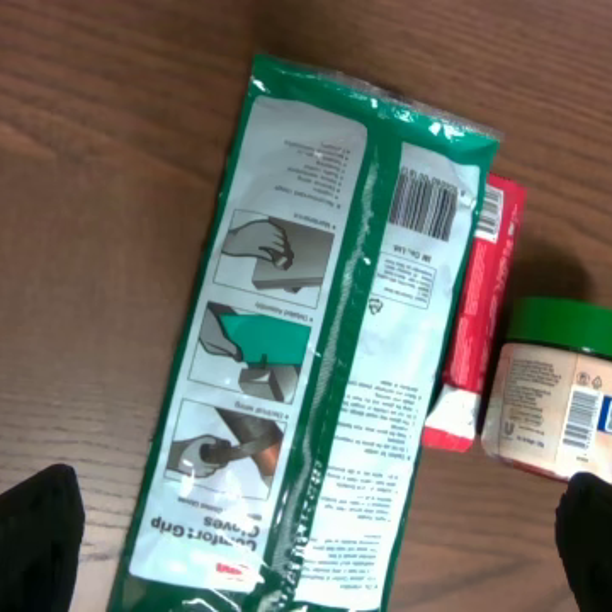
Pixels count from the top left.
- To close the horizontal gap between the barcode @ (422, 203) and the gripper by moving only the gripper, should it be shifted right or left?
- right
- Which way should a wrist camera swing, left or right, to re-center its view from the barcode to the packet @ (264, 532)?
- left
